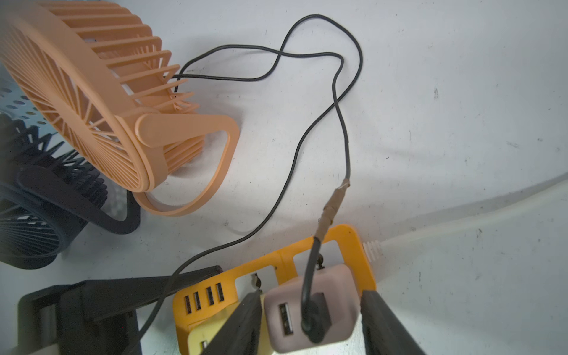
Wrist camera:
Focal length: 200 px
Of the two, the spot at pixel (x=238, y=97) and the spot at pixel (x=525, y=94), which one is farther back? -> spot at pixel (x=238, y=97)
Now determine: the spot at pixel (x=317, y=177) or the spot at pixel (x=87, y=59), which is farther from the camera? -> spot at pixel (x=317, y=177)
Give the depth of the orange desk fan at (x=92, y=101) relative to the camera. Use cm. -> 11.5
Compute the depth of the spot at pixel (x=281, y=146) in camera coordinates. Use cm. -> 19.7
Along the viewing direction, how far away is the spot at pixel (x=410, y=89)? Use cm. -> 17.6
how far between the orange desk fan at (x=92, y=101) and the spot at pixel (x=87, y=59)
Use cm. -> 2.1
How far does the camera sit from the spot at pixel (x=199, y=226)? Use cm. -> 20.3
